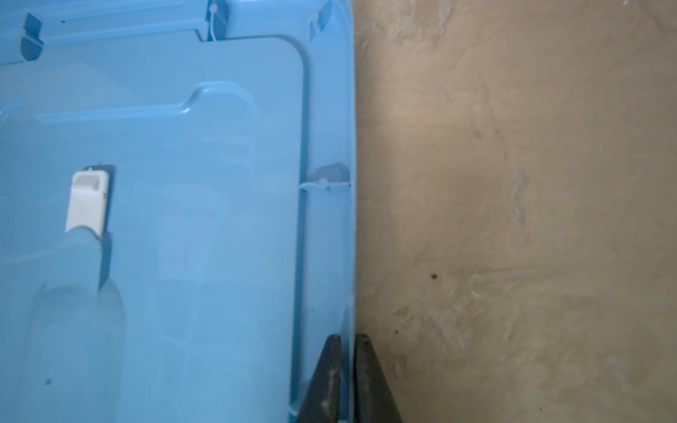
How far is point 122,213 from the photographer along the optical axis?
0.397 ft

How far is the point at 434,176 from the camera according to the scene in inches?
4.11

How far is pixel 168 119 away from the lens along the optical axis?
0.124m

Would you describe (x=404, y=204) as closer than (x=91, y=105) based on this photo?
Yes

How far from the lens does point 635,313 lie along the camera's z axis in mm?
87

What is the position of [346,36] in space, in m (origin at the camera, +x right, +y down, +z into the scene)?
(0.004, -0.070, 0.111)

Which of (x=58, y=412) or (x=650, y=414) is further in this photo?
(x=58, y=412)

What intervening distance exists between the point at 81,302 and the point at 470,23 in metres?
0.200

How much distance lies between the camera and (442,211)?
0.336 ft

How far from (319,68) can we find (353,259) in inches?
3.12

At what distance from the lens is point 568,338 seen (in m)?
0.090

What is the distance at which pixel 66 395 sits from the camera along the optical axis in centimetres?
11.3

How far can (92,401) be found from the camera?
0.111 m

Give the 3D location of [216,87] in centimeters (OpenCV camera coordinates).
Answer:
(-5.5, -5.3, 12.1)

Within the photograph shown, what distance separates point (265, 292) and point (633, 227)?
13.6cm

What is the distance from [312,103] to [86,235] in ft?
0.366

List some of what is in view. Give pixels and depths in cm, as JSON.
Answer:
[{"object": "sky-blue lid", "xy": [160, 216], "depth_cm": 11.8}]

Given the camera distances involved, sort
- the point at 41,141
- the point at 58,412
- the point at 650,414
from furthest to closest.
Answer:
the point at 41,141 > the point at 58,412 > the point at 650,414
